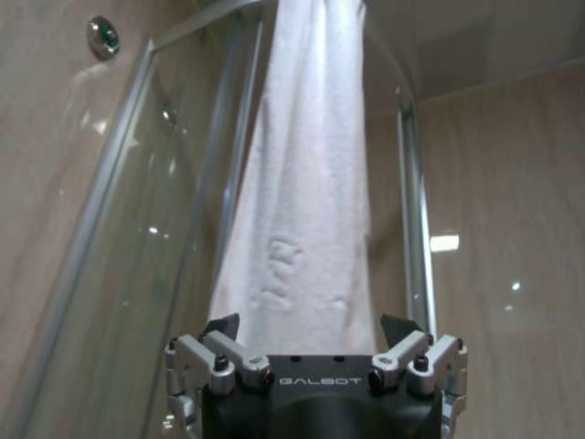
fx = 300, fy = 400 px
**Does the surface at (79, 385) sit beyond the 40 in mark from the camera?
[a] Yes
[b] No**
b

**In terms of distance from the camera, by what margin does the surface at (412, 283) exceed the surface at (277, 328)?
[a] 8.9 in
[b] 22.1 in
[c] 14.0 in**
c

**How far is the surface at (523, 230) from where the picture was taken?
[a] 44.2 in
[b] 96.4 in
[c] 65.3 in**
a

